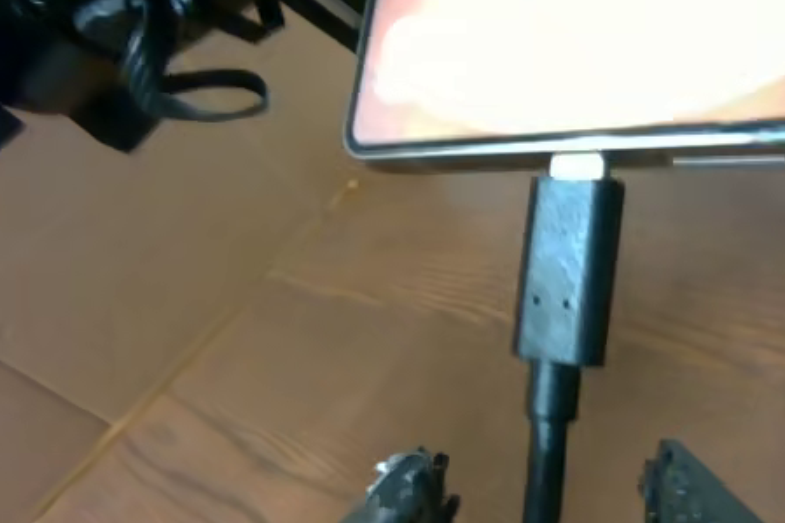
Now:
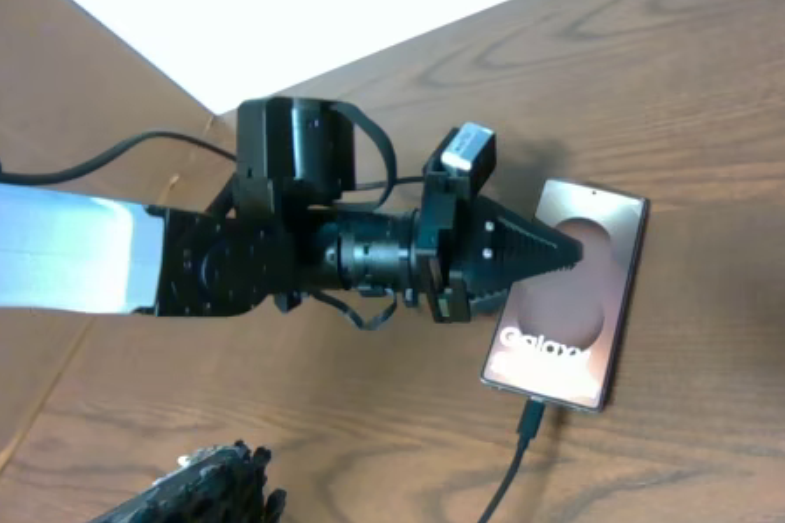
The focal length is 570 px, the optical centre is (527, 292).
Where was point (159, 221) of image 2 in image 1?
moved
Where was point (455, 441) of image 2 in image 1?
out of view
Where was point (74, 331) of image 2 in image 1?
[218, 317]
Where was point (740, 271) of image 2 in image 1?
out of view
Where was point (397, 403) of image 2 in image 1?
out of view
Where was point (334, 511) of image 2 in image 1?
out of view
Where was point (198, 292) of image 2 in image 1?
moved
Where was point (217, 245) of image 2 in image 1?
moved
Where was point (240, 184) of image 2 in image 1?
moved
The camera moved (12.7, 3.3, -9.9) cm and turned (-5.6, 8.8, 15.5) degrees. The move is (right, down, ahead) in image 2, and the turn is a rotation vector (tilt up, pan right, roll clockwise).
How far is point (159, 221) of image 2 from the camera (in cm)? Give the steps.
Match in image 1: it moved, so can't triangulate
Estimated depth ≈ 27.9 cm
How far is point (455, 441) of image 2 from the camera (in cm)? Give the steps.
Match in image 1: out of view, so can't triangulate
Estimated depth ≈ 39.4 cm
